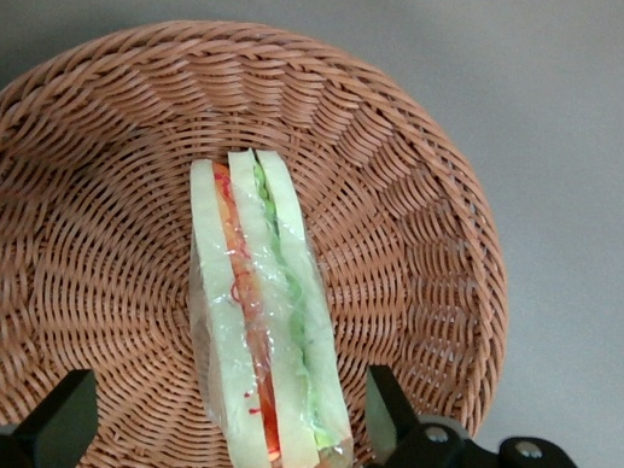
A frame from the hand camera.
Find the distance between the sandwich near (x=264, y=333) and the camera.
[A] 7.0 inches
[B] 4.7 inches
[A] 7.0 inches
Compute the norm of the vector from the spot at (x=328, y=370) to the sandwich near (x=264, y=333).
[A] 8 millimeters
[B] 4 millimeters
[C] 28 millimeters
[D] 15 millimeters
[C] 28 millimeters
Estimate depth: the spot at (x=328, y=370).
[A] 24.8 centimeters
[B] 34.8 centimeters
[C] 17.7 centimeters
[C] 17.7 centimeters
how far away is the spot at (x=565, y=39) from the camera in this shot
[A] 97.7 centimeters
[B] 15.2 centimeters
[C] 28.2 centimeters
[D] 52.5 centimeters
[C] 28.2 centimeters
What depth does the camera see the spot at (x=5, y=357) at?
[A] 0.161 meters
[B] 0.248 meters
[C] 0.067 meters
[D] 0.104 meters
[B] 0.248 meters
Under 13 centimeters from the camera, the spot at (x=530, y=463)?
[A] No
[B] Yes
[B] Yes
